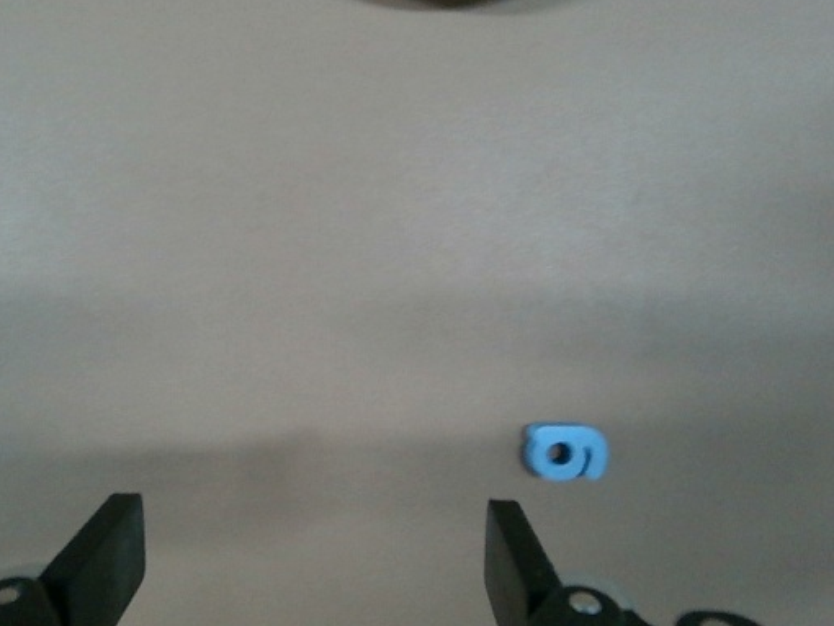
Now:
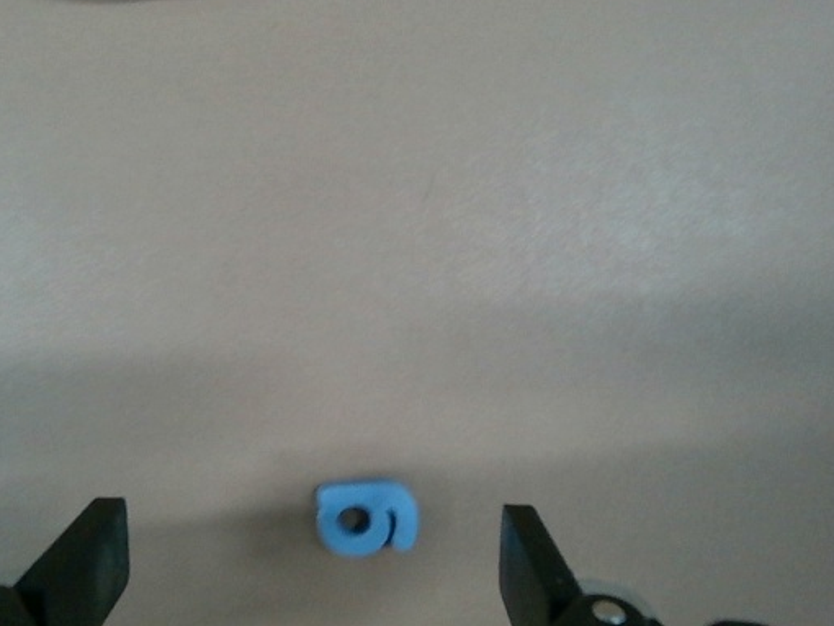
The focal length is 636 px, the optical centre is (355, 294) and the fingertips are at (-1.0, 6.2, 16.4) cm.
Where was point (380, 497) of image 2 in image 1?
[581, 437]
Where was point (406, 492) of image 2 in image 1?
[597, 436]
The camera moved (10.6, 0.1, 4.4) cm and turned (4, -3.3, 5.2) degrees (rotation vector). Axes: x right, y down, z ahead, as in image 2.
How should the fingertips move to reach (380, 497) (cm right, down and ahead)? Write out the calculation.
In image 1: (581, 437)
Lens distortion: small
Without the rotation = (581, 437) rotated by (-4, 3.3, -5.2) degrees = (642, 465)
Shift in x = 642 - 380 = 262 px
Pixels from centre = 642 - 355 = 287 px
Depth = (focal length * move right - pixels from centre * move ahead) / shift = (636 * 10.6 - 287 * 4.4) / 262 = (6741.6 - 1262.8) / 262 = 5478.8 / 262 = 20.9 cm
Right of the camera = (x - centre x) * depth / focal length = (380 - 355) * 20.9 / 636 = 0.8 cm
Down from the camera = (y - centre y) * depth / focal length = (497 - 294) * 20.9 / 636 = 6.7 cm
From the fingertips = (right, down, depth) - fingertips = (0.8, 6.7, 20.9) - (-1.0, 6.2, 16.4) = (1.8, 0.5, 4.5) cm
Would closing now pinch that exact spot? no
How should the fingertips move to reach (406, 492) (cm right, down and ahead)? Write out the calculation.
In image 1: (597, 436)
Lens distortion: small
Without the rotation = (597, 436) rotated by (-4, 3.3, -5.2) degrees = (659, 462)
Shift in x = 659 - 406 = 253 px
Pixels from centre = 659 - 355 = 304 px
Depth = (focal length * move right - pixels from centre * move ahead) / shift = (636 * 10.6 - 304 * 4.4) / 253 = (6741.6 - 1337.6) / 253 = 5404 / 253 = 21.4 cm
Right of the camera = (x - centre x) * depth / focal length = (406 - 355) * 21.4 / 636 = 1.7 cm
Down from the camera = (y - centre y) * depth / focal length = (492 - 294) * 21.4 / 636 = 6.7 cm
From the fingertips = (right, down, depth) - fingertips = (1.7, 6.7, 21.4) - (-1.0, 6.2, 16.4) = (2.7, 0.5, 5.0) cm
Would closing now pinch that exact spot? no
